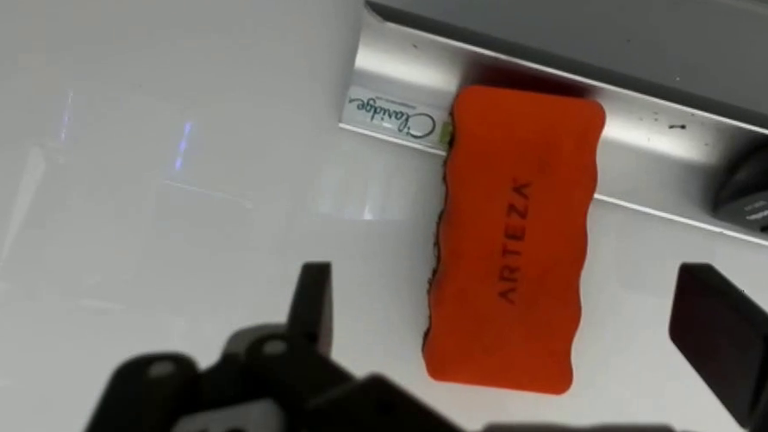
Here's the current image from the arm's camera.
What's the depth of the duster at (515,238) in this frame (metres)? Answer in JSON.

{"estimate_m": 0.235}

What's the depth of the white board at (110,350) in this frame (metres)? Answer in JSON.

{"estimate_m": 0.293}

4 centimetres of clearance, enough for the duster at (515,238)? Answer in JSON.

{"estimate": false}

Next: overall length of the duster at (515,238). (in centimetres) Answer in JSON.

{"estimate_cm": 11.1}

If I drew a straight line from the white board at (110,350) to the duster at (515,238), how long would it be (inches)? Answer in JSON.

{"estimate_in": 7.6}

